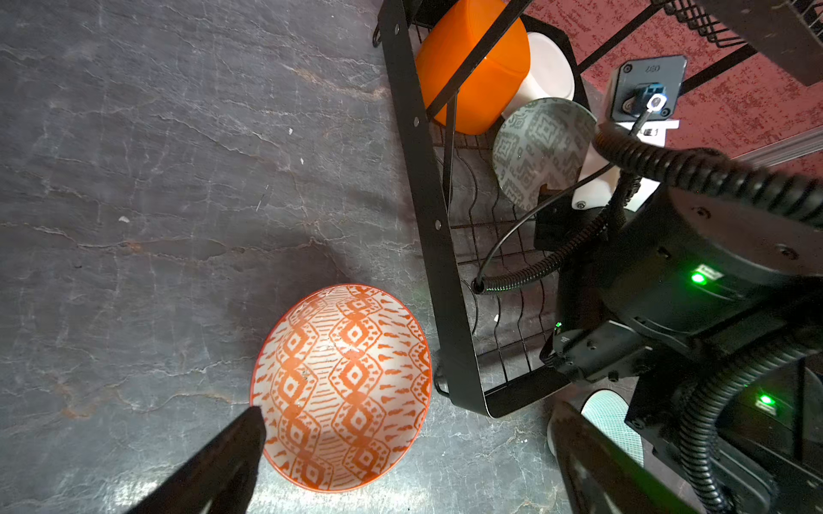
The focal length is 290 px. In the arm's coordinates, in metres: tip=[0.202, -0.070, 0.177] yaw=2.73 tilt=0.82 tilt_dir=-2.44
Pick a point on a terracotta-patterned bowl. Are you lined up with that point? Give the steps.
Terracotta-patterned bowl: pixel (341, 379)
Where the gripper would land if it went straight down: (322, 372)
Gap right in the image ≈ 0.016 m
Gap up in the image ≈ -0.006 m
Image right, in the arm's axes = (cos(yaw), sin(yaw)) = (cos(2.73), sin(2.73)) = (-0.916, 0.400)
Image up, in the arm's axes = (-sin(yaw), cos(yaw)) = (-0.400, -0.916)
Move = gap right × image right + gap up × image up = 0.016 × (-0.916, 0.400) + (-0.006) × (-0.400, -0.916) = (-0.012, 0.012) m
Goal = tip + move = (0.202, -0.070) + (-0.012, 0.012) = (0.190, -0.058) m
Distance to move = √((-0.012)² + 0.012²) = 0.017 m
Lined up (within 0.02 m)? 0.017 < 0.02, so yes
